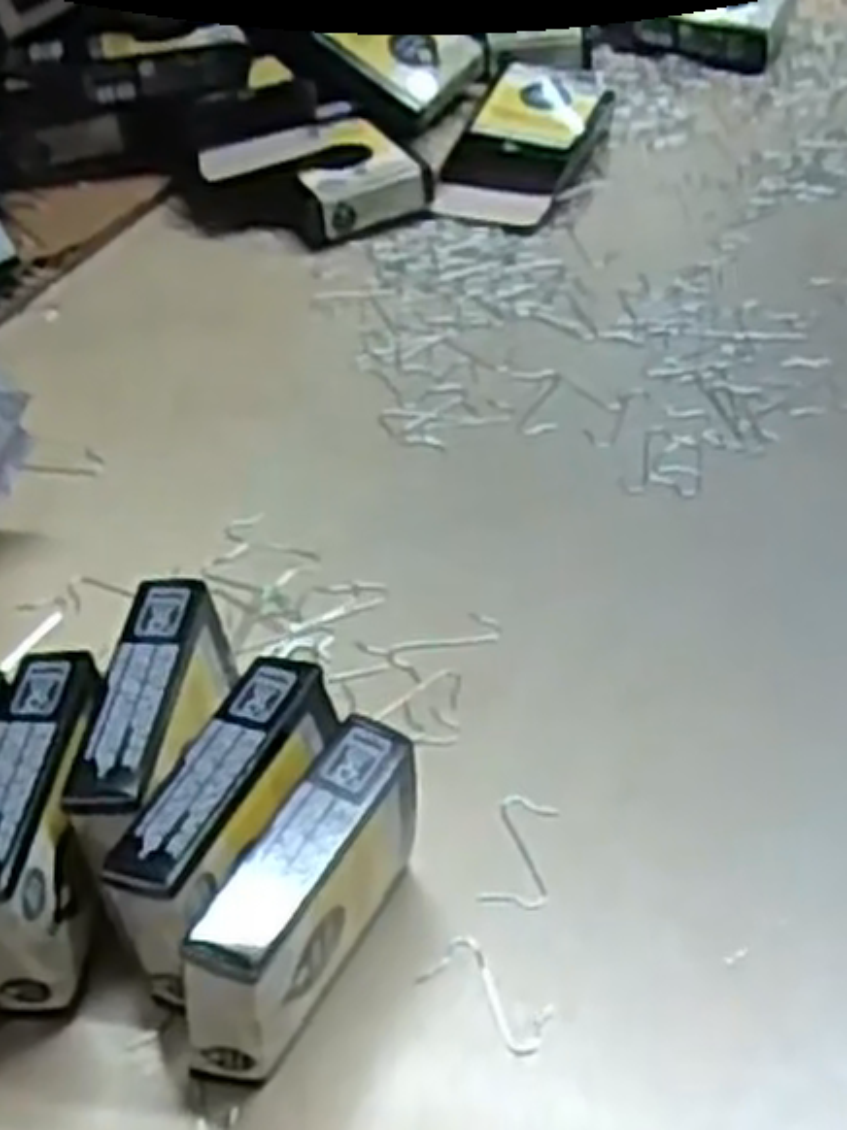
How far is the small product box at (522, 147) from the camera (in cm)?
66.1
